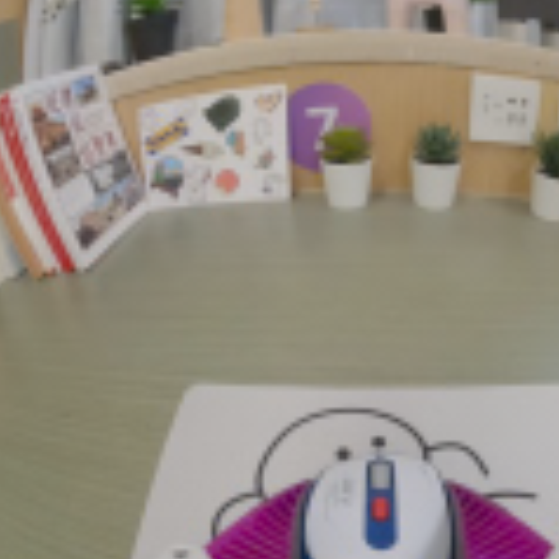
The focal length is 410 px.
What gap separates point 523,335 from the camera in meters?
0.262

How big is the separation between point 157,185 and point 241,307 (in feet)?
0.992

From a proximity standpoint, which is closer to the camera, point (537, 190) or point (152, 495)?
point (152, 495)

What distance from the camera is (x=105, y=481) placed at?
0.214m

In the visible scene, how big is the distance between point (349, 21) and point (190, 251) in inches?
24.13

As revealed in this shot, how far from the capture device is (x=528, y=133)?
0.416m

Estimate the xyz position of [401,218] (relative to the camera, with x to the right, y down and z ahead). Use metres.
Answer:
(0.132, -0.070, 0.440)

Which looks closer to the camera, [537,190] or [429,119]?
[537,190]

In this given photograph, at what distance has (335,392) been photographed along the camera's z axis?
24.7 centimetres

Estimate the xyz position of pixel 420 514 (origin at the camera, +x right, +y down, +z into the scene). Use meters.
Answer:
(0.038, 0.067, 0.099)

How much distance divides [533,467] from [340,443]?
0.360ft

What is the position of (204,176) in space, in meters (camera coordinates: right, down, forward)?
(-0.104, -0.138, 0.533)

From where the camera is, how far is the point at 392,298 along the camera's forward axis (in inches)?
12.62

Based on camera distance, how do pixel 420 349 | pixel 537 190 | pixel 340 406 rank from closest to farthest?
pixel 340 406 < pixel 420 349 < pixel 537 190

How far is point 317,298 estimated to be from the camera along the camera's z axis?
33.4 centimetres

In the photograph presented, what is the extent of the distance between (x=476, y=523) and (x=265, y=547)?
6.1 centimetres

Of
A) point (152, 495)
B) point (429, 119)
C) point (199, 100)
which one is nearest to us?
point (152, 495)

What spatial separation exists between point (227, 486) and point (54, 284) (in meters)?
0.362

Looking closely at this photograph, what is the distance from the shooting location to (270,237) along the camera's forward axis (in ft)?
1.438

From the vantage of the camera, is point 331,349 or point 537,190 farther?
point 537,190

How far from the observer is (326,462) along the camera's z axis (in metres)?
0.205

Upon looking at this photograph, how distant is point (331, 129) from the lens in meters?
0.479

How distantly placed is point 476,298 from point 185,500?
10.35 inches
